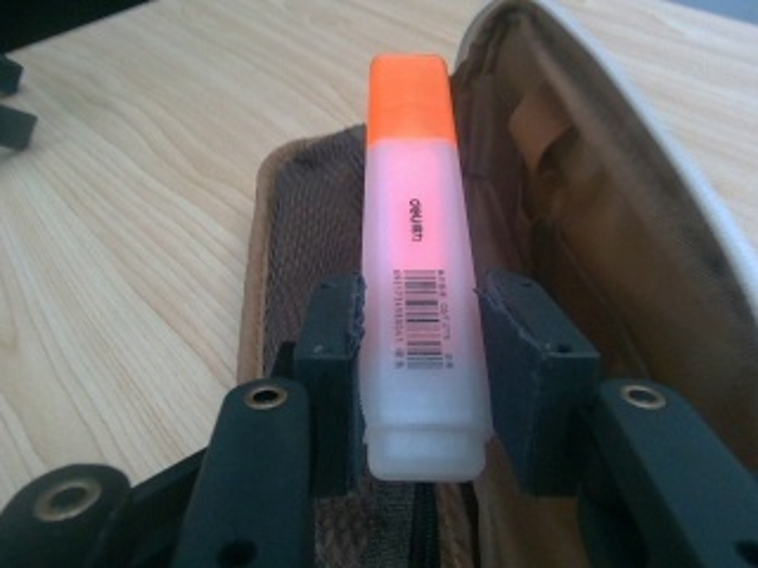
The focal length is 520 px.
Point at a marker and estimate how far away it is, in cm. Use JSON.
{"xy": [415, 254], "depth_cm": 9.9}
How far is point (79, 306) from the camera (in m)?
0.24
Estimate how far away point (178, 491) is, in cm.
6.4
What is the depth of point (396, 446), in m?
0.08
